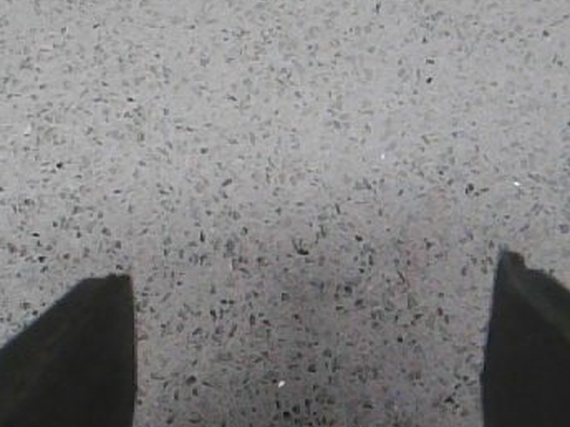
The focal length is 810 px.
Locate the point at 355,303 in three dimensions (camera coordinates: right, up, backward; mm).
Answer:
(21, -27, -249)

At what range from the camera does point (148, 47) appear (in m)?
0.27

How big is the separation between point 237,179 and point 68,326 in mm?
164

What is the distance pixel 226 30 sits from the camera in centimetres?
27.4

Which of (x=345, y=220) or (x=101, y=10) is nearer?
(x=345, y=220)

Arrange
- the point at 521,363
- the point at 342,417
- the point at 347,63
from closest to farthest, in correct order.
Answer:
the point at 521,363 → the point at 342,417 → the point at 347,63

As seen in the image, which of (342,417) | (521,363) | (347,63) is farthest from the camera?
(347,63)

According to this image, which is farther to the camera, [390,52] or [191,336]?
[390,52]

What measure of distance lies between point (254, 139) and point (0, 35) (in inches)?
3.74

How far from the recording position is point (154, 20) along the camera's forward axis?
0.28 m

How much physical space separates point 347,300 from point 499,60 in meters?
0.10

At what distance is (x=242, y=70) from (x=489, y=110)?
0.272ft

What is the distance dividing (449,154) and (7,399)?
19.8cm

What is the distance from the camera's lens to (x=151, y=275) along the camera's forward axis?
0.832 feet

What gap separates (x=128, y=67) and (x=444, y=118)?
0.11 m

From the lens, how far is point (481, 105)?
264mm

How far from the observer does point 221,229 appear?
10.09 inches

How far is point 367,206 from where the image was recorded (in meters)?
0.26

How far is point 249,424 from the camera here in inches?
9.52

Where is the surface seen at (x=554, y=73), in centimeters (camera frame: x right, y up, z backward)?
(9.0, 4.6, -26.6)

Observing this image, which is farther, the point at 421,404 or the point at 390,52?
the point at 390,52

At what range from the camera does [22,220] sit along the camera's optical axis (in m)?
0.26

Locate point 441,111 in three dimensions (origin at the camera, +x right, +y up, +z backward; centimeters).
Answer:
(5.1, 3.3, -26.4)
